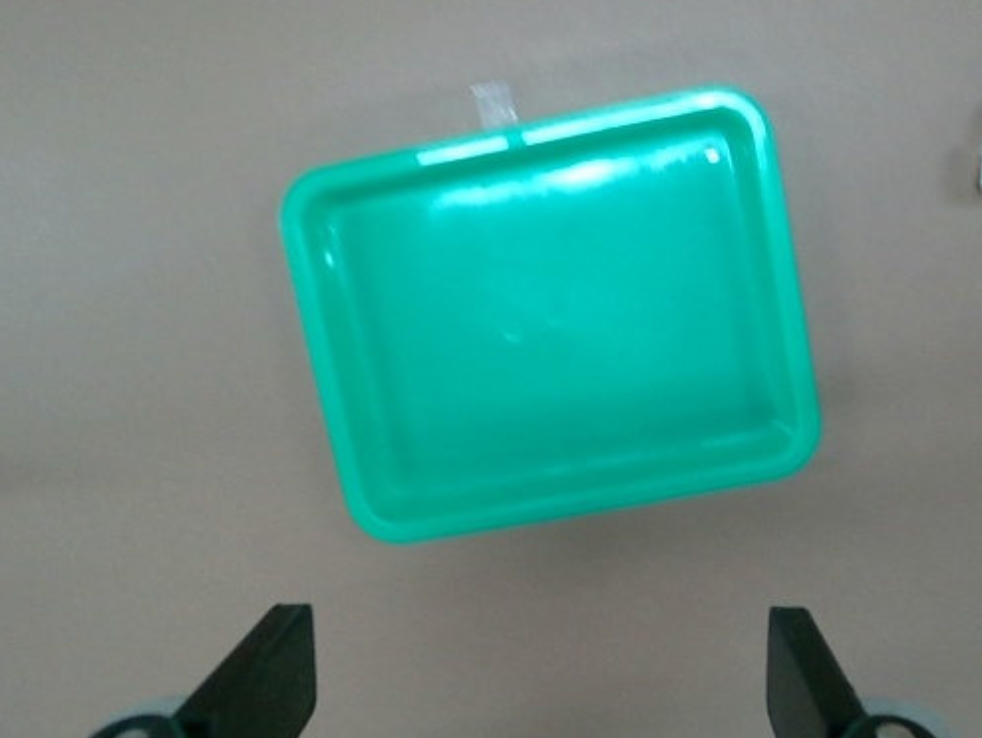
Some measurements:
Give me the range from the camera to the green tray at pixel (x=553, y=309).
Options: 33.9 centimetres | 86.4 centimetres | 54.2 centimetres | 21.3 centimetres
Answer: 54.2 centimetres
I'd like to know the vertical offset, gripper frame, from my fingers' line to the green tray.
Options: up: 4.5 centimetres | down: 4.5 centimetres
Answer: up: 4.5 centimetres
